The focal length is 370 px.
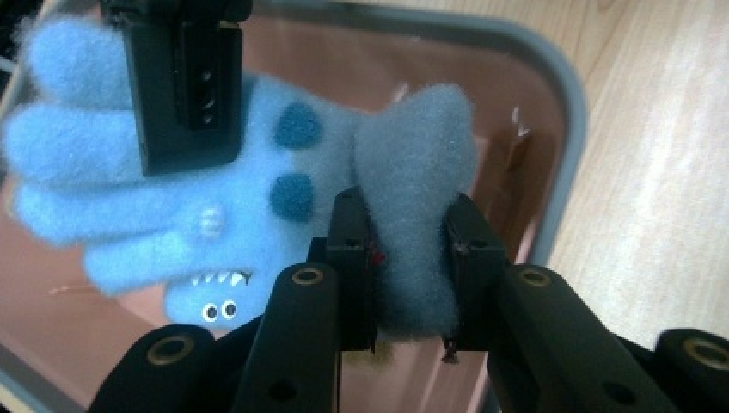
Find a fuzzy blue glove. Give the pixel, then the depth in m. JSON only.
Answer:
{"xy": [258, 172], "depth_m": 0.111}

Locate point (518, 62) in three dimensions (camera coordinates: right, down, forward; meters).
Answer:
(0.050, -0.047, 0.121)

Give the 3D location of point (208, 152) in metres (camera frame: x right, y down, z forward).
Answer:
(-0.042, -0.015, 0.100)

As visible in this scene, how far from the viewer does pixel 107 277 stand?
11.2 cm

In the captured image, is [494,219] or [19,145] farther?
[494,219]

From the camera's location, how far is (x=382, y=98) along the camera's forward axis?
20.0 cm

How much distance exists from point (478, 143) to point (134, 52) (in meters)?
0.160

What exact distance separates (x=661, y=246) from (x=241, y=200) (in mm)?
180

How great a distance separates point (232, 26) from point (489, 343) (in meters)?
0.089

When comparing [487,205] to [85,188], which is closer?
[85,188]

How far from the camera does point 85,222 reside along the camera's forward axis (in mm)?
101

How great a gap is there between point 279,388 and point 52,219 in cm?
9.4

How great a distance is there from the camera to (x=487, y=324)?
0.073 meters

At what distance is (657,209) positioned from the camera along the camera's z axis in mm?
169

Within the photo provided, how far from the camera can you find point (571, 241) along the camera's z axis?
6.96 inches

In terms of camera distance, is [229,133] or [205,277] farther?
[205,277]

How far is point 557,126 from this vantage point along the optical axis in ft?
0.369

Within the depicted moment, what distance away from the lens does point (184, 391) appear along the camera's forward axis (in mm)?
42
